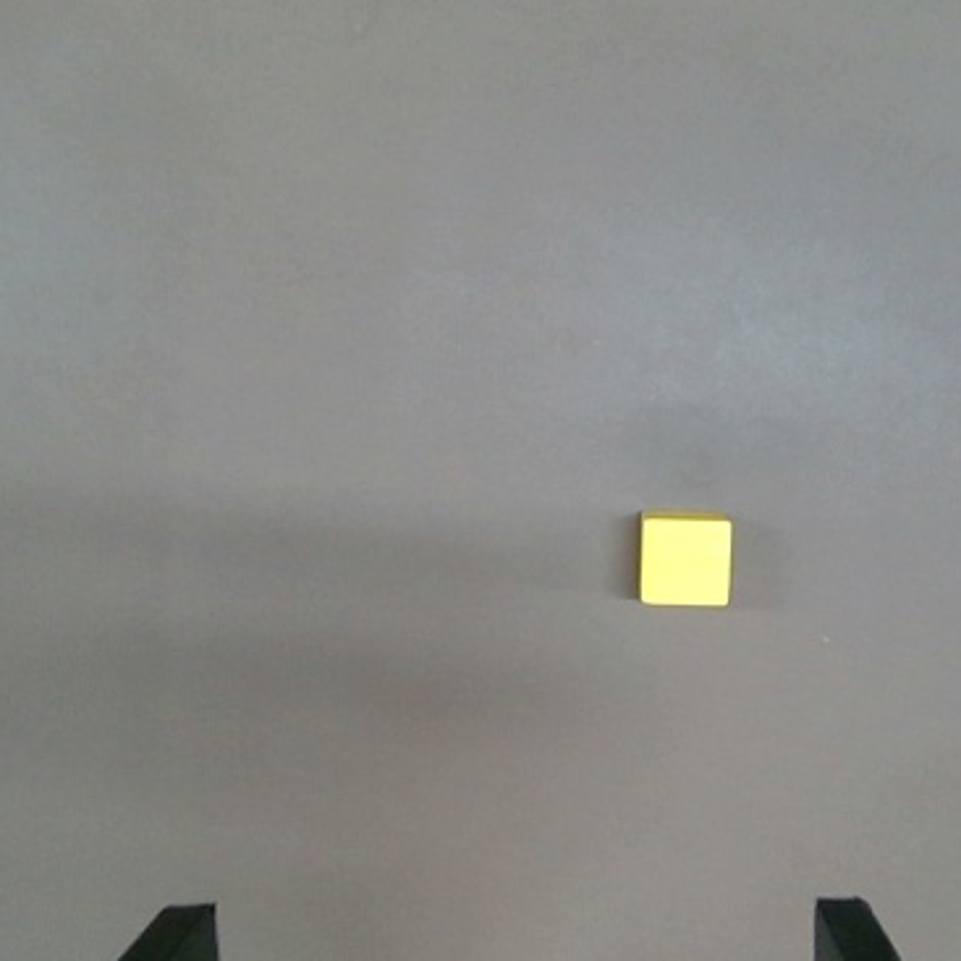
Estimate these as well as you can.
**Distance between end-effector fingertips and the block? Not visible? Then just say "None".**
0.42 meters.

